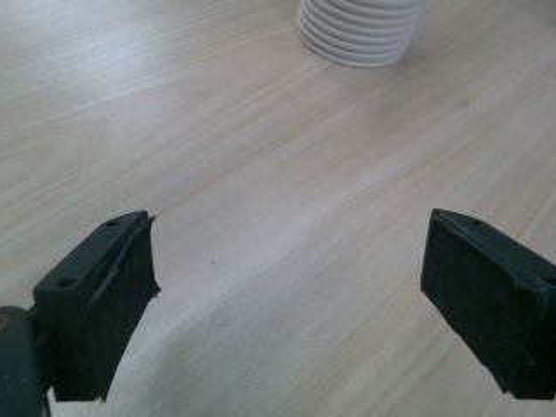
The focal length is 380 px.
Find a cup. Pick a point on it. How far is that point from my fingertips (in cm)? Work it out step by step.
Where the fingertips would meet: pixel (284, 233), depth ≈ 11.4 cm
Cup: pixel (355, 30), depth ≈ 21.0 cm
Forward = object depth − fingertip depth = 21.0 − 11.4 = 9.6 cm
Right of the fingertips ≈ 4.8 cm
Down from the fingertips ≈ -10.7 cm
Total distance = √(forward² + right² + down²) = √(9.6² + 4.8² + (-10.7)²) = 15.2 cm
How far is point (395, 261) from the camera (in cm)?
15.7
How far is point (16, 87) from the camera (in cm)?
19.2
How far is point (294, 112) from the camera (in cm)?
20.1
